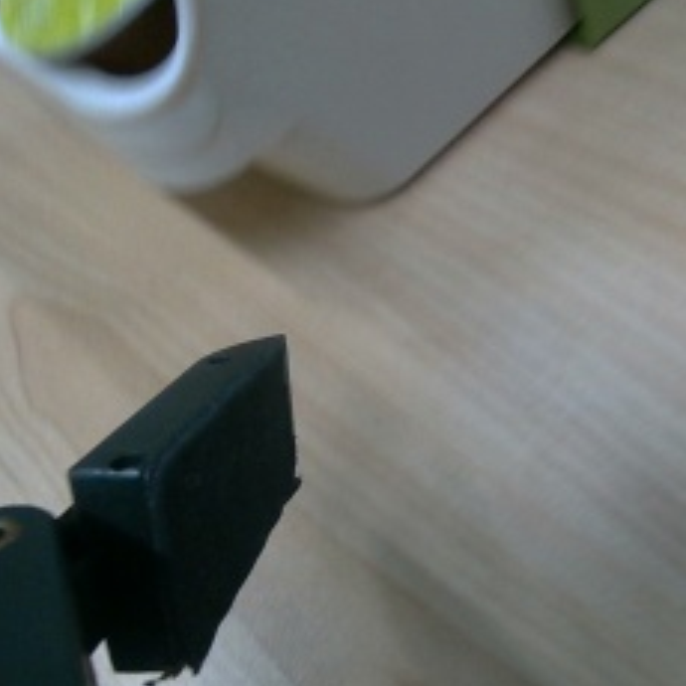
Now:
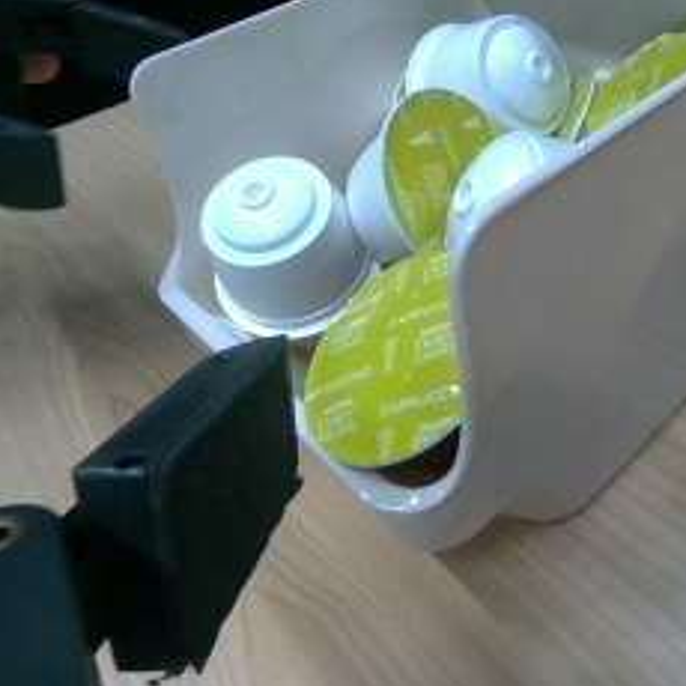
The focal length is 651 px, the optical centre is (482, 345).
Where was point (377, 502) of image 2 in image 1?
[91, 103]
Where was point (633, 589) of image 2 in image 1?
[459, 260]
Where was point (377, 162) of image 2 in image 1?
out of view
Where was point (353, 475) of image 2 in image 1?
[57, 74]
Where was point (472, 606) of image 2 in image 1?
[280, 292]
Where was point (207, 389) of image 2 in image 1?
on the gripper
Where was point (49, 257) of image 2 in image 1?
out of view
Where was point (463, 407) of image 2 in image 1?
out of view
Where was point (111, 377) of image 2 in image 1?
out of view
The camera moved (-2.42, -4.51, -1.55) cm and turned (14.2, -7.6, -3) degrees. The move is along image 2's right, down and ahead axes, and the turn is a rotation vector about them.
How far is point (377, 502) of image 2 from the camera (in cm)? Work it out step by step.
Same point in image 1: (91, 103)
Lens distortion: small
With the camera's turn undone = (91, 103) rotated by (-14.2, 7.6, 3) degrees = (226, 268)
Parallax in y = 268 - 502 = -234 px
Pixels from centre = 268 - 345 = -77 px
Depth = (focal length * move down - pixels from centre * move ahead) / parallax = (651 * (-4.51) - (-77) * (-1.55)) / (-234) = (-2936.01 - 119.35) / (-234) = -3055.36 / (-234) = 13.1 cm
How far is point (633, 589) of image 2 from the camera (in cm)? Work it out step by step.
Same point in image 1: (459, 260)
Lens distortion: small
With the camera's turn undone = (459, 260) rotated by (-14.2, 7.6, 3) degrees = (546, 424)
Parallax in y = 424 - 589 = -165 px
Pixels from centre = 424 - 345 = 79 px
Depth = (focal length * move down - pixels from centre * move ahead) / parallax = (651 * (-4.51) - 79 * (-1.55)) / (-165) = (-2936.01 - (-122.45)) / (-165) = -2813.56 / (-165) = 17.1 cm
